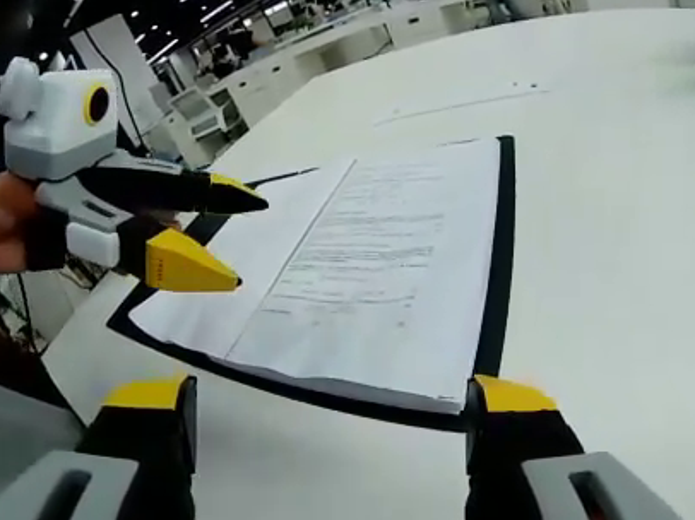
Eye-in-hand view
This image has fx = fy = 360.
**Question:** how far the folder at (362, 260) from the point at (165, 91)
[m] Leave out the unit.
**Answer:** 4.056

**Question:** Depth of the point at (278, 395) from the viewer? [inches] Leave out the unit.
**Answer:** 9.5

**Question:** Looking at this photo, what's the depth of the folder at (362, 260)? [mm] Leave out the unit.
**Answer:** 300

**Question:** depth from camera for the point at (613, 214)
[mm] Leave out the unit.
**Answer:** 227

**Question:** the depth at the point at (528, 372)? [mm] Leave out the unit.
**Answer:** 182

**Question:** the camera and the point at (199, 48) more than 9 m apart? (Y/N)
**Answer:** N

